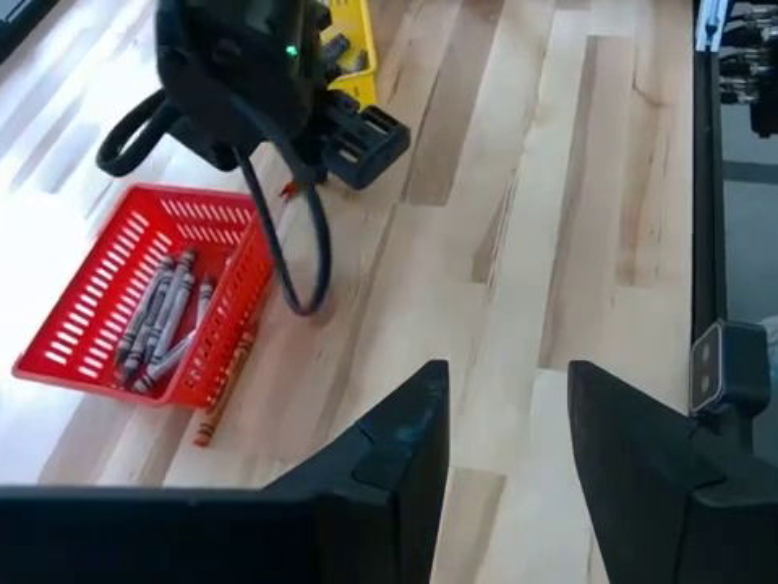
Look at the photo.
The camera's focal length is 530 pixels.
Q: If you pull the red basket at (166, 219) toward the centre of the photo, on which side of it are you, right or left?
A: Right
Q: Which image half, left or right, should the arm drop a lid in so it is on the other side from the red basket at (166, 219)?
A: Right
